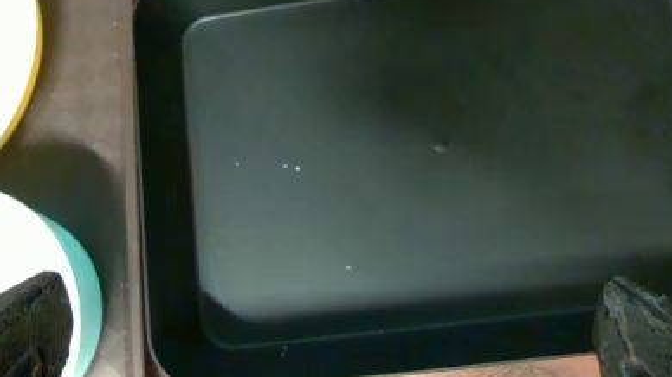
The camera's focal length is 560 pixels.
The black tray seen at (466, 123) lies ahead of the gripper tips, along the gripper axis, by 17.7 cm.
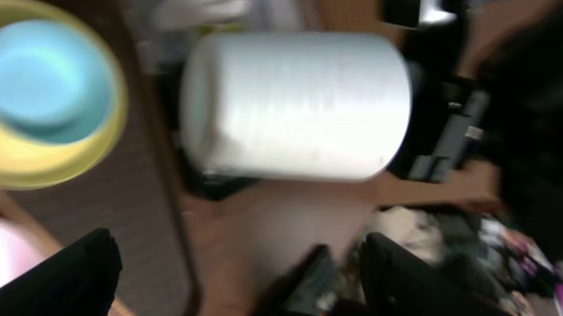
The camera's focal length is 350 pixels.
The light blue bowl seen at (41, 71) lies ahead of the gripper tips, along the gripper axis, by 26.5 cm.
